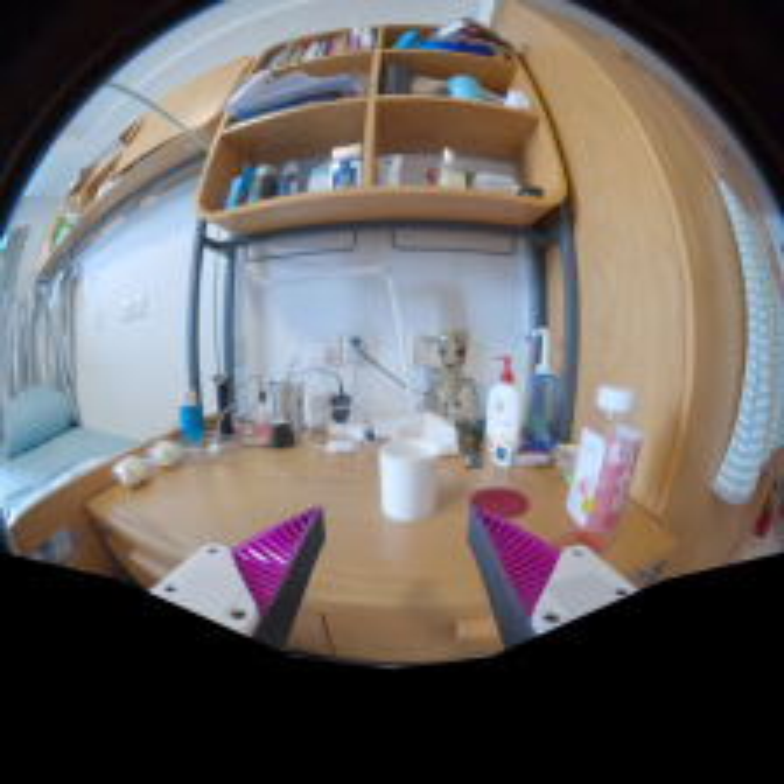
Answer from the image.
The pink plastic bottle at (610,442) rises 18.5 cm from the tabletop.
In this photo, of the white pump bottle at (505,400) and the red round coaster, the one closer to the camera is the red round coaster.
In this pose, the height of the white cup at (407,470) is 8.8 cm.
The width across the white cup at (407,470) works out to 6.4 cm.
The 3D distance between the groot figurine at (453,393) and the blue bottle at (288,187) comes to 59.1 cm.
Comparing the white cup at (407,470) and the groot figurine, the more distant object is the groot figurine.
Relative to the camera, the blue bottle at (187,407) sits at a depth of 53.1 cm.
